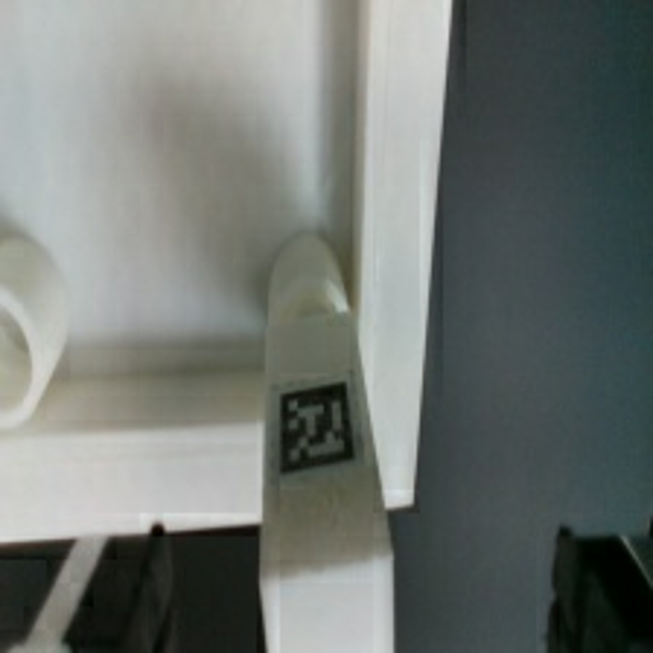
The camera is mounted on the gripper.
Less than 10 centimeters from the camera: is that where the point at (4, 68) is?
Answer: no
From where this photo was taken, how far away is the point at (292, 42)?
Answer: The point at (292, 42) sits about 17.3 centimeters away.
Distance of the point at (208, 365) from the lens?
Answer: 20.0 centimeters or so.
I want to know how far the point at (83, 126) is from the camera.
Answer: Around 17.1 centimeters.
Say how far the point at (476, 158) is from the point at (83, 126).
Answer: Somewhere around 15.7 centimeters.
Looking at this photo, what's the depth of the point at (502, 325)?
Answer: Approximately 21.8 centimeters.
